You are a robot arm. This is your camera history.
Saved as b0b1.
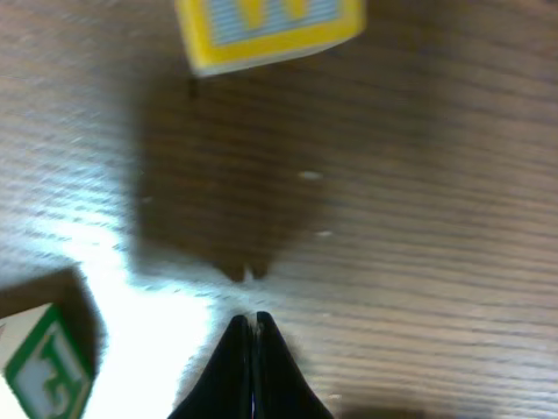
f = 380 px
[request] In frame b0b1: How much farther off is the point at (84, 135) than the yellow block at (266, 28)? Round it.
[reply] Behind the yellow block at (266, 28), at a greater camera distance, sits the point at (84, 135), by 0.03 meters.
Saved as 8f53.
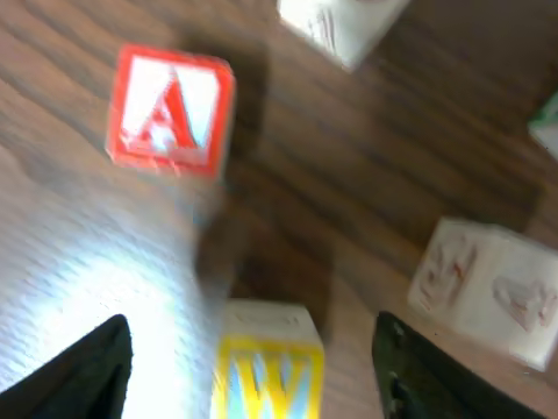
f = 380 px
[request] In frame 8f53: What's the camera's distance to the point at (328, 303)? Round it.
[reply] The estimated depth of the point at (328, 303) from the camera is 0.14 meters.
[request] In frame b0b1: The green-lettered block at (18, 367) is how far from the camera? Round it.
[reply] Looking through the camera, the green-lettered block at (18, 367) is about 0.08 meters away.
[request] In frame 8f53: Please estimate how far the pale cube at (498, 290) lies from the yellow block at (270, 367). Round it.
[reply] As the crow flies, the pale cube at (498, 290) to the yellow block at (270, 367) is 0.07 meters.
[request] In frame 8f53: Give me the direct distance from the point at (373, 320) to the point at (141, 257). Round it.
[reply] The real-world distance between the point at (373, 320) and the point at (141, 257) is approximately 0.09 meters.
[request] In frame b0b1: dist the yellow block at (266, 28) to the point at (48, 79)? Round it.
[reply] The estimated distance from the point at (48, 79) to the yellow block at (266, 28) is 0.06 meters.
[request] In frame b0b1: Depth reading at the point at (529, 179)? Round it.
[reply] As far as I can tell, the point at (529, 179) is 0.12 meters from the camera.
